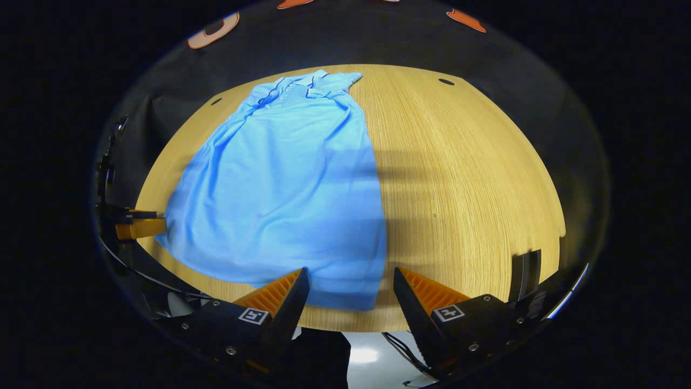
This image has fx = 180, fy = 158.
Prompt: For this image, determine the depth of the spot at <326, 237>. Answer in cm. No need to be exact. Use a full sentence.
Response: The depth of the spot at <326, 237> is 16 cm.

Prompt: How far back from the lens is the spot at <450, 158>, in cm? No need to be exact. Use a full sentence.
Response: The camera is separated from the spot at <450, 158> by 20 cm.

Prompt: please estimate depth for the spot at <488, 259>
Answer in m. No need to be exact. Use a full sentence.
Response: From the lens, the spot at <488, 259> is about 0.13 m away.

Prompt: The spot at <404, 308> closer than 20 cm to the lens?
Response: yes

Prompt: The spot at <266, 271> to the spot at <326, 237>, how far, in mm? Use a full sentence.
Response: The Euclidean distance from the spot at <266, 271> to the spot at <326, 237> measures 74 mm.

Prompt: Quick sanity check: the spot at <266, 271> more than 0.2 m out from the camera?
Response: no

